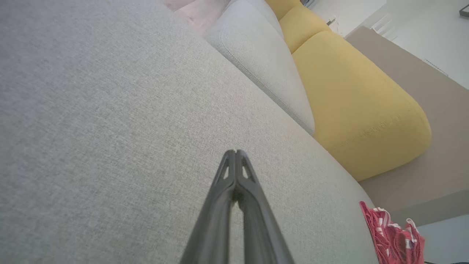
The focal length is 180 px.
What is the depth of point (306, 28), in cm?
153.2
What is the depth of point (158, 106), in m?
0.194
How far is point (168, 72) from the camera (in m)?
0.232
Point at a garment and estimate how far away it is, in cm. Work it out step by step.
Pixel: (392, 238)
Endpoints: (373, 239), (415, 225)
Span in the image = √((415 - 373)² + (239 - 225)²) = 44 px
True span ≈ 10.6 cm
Depth = focal length × true span / span in the image = 180 × 10.6 / 44 = 43.4 cm
